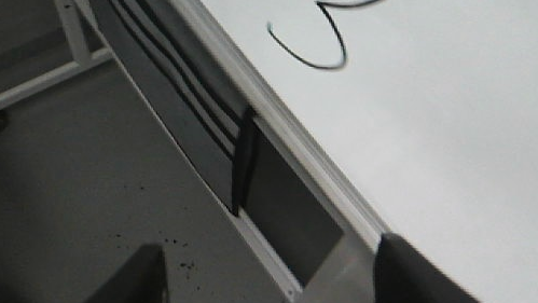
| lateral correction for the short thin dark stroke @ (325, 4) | right |
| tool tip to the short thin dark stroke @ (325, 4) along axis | 22cm |
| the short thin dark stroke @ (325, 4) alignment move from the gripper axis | right 3cm; up 3cm |
